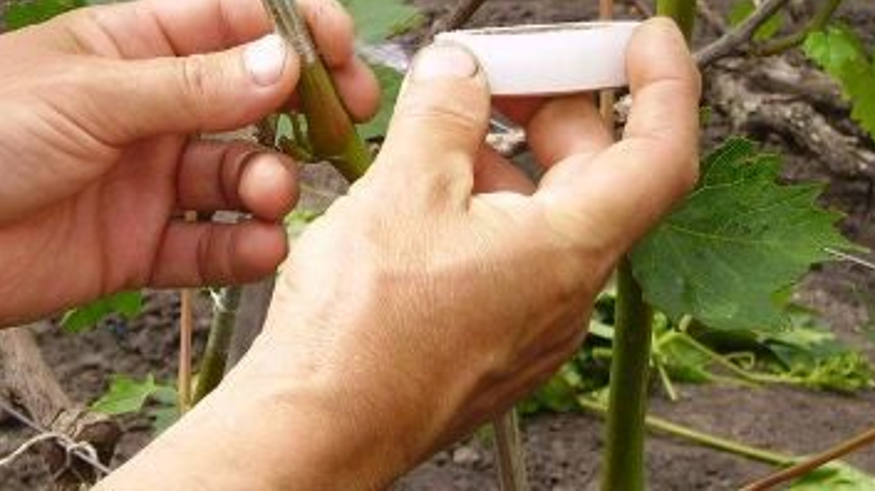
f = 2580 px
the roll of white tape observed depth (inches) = 37.2
